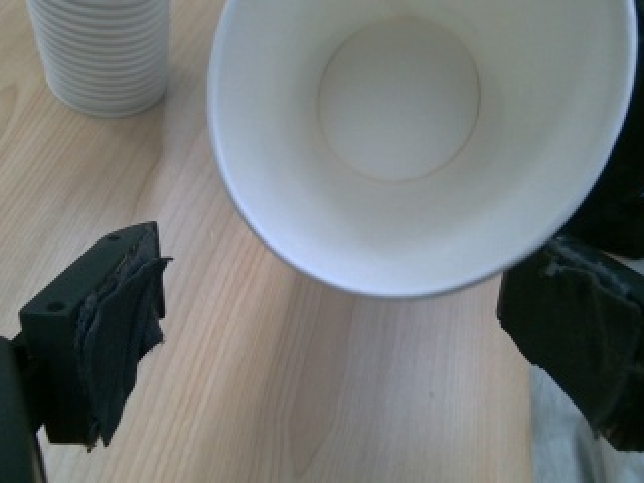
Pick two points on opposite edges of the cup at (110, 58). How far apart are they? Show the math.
Actual size ≈ 6.9 cm
Endpoints: (41, 58), (168, 58)
Size in the image = 168 − 41 = 127 px
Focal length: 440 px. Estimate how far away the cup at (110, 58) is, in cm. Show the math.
Distance = focal length × actual size ÷ size in the image = 440 × 6.9 ÷ 127 = 23.9 cm
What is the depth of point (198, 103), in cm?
28.9
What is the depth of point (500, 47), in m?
0.099
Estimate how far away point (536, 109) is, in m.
0.091
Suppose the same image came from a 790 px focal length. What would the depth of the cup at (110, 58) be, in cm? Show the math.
Distance = focal length × actual size ÷ size in the image = 790 × 6.9 ÷ 127 = 42.9 cm
